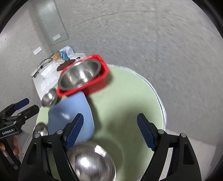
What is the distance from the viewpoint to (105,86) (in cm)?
35.2

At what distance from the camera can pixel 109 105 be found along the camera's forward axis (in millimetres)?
299

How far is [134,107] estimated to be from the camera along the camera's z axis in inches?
10.71

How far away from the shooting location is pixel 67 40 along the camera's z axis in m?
0.749

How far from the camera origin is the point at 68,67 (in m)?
0.400

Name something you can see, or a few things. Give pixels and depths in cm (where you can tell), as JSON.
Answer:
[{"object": "steel bowl", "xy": [92, 163], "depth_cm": 14.5}, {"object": "basin", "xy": [100, 83]}]

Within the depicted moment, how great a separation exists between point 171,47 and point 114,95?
1.232 feet

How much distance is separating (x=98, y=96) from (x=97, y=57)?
198 mm

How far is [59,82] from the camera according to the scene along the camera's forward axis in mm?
322

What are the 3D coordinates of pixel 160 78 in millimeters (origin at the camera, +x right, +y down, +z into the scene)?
(337, -88, 494)

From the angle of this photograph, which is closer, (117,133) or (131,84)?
(117,133)

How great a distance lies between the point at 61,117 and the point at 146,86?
336mm

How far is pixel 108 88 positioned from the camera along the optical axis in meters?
0.349

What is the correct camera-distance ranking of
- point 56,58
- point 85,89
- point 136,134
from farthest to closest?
point 56,58
point 85,89
point 136,134

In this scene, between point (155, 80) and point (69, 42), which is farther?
point (69, 42)

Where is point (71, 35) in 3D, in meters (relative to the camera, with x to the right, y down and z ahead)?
(-0.383, -0.561, 0.656)

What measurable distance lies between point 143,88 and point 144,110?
0.299 ft

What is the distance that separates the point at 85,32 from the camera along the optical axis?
54.6cm
